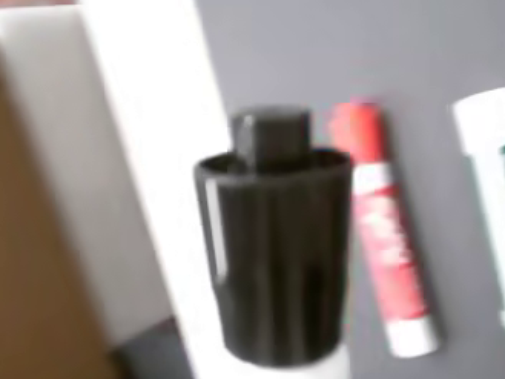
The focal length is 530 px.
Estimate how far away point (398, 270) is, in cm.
25.1
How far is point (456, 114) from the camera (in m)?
0.219
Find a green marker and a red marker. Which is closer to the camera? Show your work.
Green marker: at (493, 141), depth ≈ 19.4 cm
Red marker: at (356, 121), depth ≈ 23.7 cm
Comparison: 19.4 < 23.7
Closer: green marker
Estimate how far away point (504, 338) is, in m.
0.243
